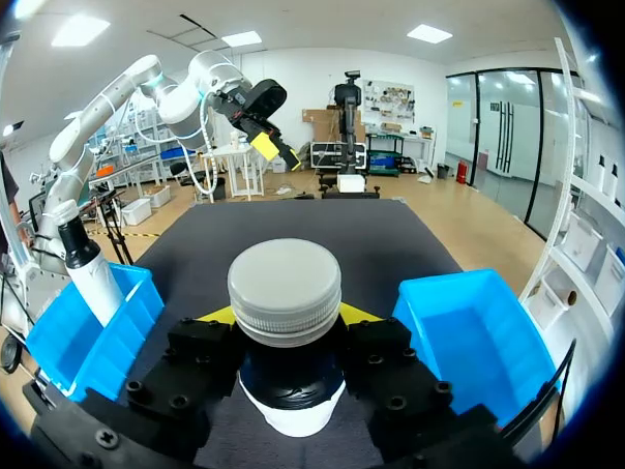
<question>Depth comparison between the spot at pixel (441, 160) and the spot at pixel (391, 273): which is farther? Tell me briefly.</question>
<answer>The spot at pixel (441, 160) is further away.</answer>
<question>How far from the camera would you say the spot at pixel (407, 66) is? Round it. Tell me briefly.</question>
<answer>10 feet, roughly.</answer>
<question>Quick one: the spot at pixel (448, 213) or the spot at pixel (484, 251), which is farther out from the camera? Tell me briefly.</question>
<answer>It would be the spot at pixel (448, 213).</answer>
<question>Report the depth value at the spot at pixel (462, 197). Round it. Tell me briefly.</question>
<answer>Somewhere near 9 feet.</answer>
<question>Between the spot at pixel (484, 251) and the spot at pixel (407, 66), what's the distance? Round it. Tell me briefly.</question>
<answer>13 feet or so.</answer>
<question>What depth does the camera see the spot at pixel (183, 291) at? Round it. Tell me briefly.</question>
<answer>Depth: 1 foot.</answer>
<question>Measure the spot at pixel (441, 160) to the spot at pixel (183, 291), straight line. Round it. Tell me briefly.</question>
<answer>About 17 feet.</answer>
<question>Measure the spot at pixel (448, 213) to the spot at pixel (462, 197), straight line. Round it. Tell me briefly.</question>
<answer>Looks like 3 feet.</answer>
